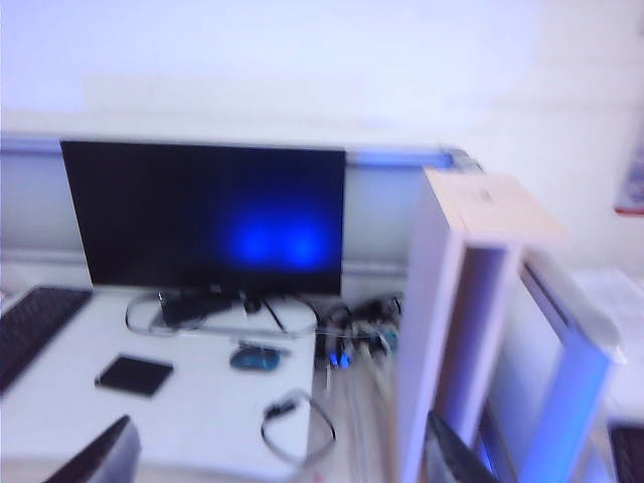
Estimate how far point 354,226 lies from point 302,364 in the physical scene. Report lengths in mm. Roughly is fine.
332
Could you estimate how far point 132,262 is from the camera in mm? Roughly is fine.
970
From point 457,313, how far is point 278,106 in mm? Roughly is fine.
582
